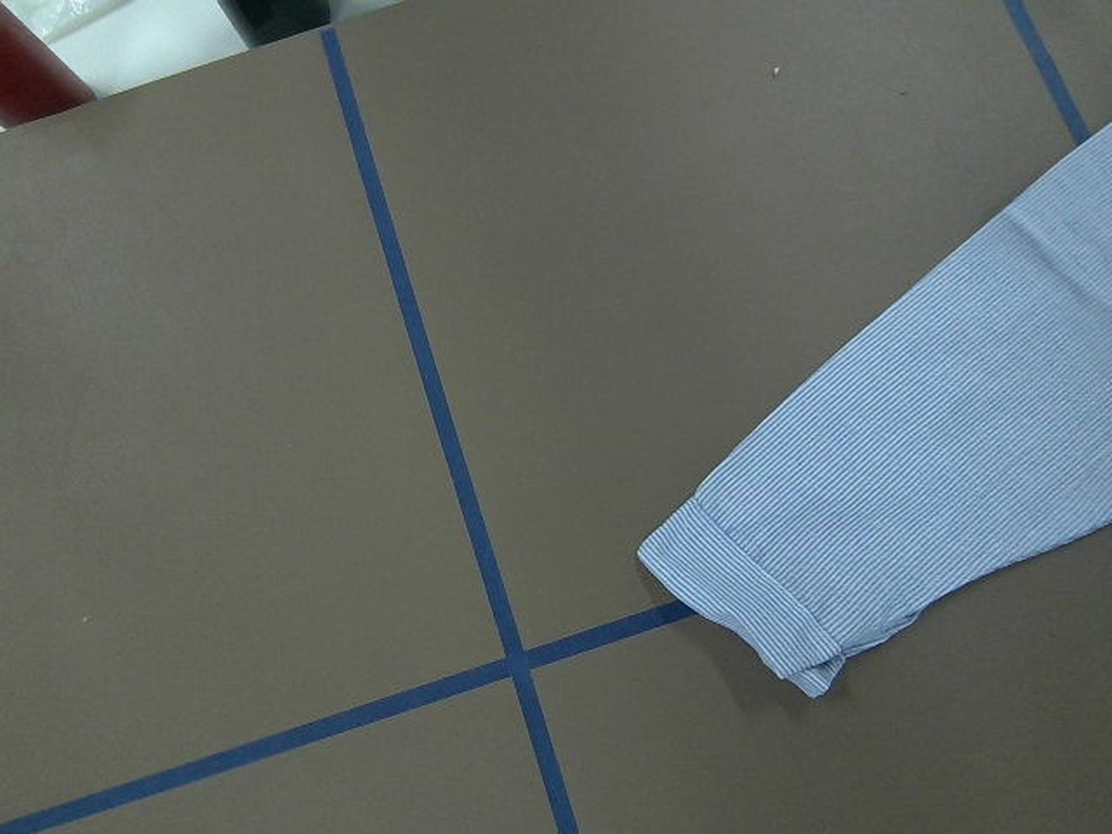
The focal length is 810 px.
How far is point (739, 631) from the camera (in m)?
0.412
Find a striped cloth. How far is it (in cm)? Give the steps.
Pixel: (940, 456)
Edge pixels: (865, 331), (1052, 546)
Apparent size = √((1052 − 865)² + (546 − 331)²) = 285 px
Real size ≈ 14.9 cm
Depth = focal length × real size ÷ apparent size = 810 × 14.9 ÷ 285 = 42.3 cm
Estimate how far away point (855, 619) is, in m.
0.416
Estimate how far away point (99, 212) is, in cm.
48.5
